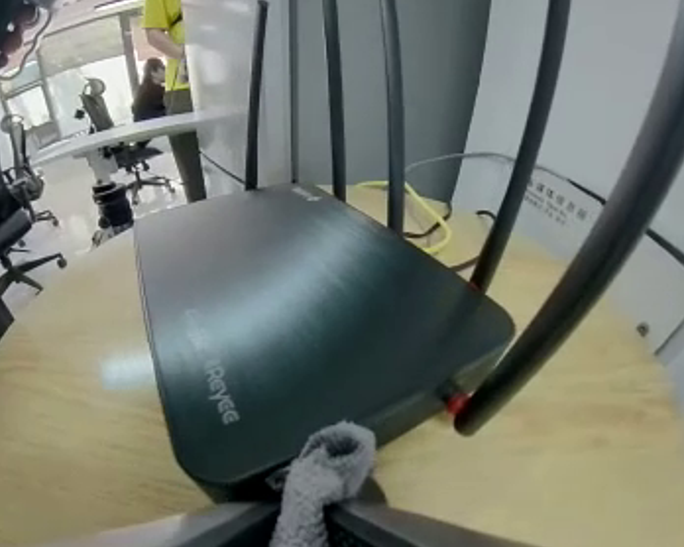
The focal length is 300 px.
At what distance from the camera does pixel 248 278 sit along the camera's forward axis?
15.9 cm

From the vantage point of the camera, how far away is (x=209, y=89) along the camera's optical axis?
61.4 centimetres

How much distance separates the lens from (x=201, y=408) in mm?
89

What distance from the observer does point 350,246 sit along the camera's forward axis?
0.197 metres

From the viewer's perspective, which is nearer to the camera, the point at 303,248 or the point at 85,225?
the point at 303,248

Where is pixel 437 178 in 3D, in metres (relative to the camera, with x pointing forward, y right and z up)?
(0.717, 0.225, 0.229)

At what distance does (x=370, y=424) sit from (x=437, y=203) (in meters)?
0.385

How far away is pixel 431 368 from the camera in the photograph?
0.385 feet

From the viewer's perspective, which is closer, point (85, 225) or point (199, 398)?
point (199, 398)

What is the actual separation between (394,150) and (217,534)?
0.802ft

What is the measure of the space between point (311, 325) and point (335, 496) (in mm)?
73

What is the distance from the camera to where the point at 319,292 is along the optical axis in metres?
0.153

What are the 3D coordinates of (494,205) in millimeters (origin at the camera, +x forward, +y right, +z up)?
(467, 239, 113)

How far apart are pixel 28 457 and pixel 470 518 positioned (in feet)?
0.767

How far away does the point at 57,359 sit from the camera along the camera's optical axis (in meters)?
0.144

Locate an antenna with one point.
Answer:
[629, 213]

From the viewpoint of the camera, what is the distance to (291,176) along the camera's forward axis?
1.671ft

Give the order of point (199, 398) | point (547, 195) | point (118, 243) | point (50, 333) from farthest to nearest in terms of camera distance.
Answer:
point (547, 195), point (118, 243), point (50, 333), point (199, 398)
